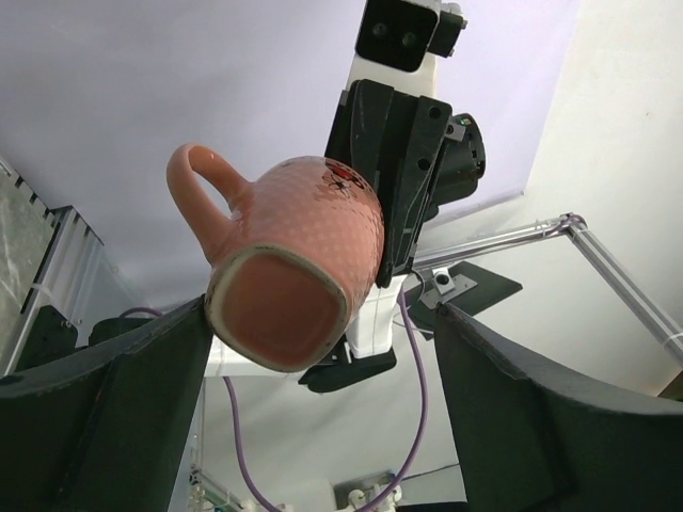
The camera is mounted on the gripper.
distance to pixel (400, 40) minus distance to pixel (122, 354) - 15.6 centimetres
viewer distance to pixel (429, 277) - 90.7 centimetres
camera range to pixel (448, 255) - 89.0 centimetres
farther target (pixel (658, 374), pixel (258, 468)) - Pixel (658, 374)
pixel (322, 462) depth from viewpoint - 195.7 centimetres
